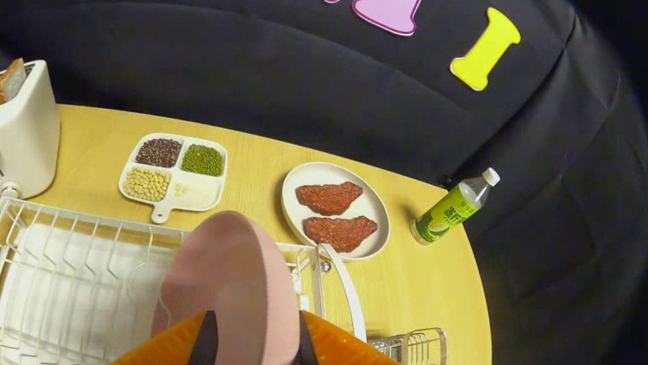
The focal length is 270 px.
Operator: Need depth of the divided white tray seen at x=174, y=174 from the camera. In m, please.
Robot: 0.372 m
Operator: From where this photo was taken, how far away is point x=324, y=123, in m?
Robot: 0.634 m
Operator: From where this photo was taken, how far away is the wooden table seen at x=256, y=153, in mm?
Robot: 499 mm
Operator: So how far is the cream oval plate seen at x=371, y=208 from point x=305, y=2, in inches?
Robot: 17.8 in
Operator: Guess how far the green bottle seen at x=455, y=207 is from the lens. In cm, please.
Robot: 45.0 cm
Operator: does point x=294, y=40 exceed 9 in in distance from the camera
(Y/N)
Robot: Y
